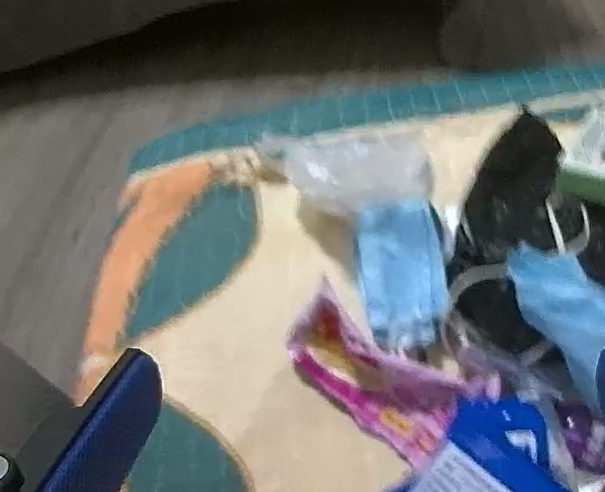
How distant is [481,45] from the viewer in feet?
2.659

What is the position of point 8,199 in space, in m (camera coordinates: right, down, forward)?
(-0.530, -0.071, 0.872)

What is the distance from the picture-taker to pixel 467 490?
0.188 meters

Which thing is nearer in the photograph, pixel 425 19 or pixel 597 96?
pixel 597 96

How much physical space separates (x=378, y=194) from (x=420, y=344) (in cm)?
9.0

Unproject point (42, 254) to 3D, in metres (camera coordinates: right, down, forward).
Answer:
(-0.400, 0.019, 0.768)

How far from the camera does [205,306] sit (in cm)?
34.4

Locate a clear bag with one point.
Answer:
(348, 166)

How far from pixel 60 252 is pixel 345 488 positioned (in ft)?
2.106

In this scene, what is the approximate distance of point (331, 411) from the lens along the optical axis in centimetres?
28.4

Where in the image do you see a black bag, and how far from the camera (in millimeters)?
[514, 180], 296 millimeters

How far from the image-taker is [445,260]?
0.941 ft

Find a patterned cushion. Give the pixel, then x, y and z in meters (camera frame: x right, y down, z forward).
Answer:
(202, 339), at (-0.062, 0.057, 0.328)

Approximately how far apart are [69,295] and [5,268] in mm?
160

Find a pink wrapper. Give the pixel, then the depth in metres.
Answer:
[371,389], 0.279 metres

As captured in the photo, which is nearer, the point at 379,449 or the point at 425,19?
the point at 379,449

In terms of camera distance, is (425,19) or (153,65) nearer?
(425,19)

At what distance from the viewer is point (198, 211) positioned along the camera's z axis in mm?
394

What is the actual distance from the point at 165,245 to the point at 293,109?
152mm

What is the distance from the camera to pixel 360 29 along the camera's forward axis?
94.6 centimetres

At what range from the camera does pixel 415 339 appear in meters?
0.280
